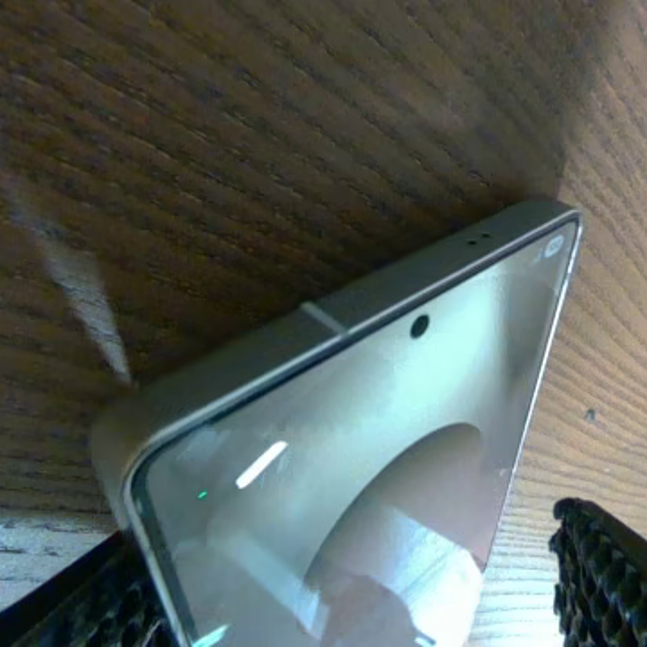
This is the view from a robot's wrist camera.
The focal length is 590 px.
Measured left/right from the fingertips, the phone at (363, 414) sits 0.2 cm to the left.
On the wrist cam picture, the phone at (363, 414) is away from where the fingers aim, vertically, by 2.2 cm up.
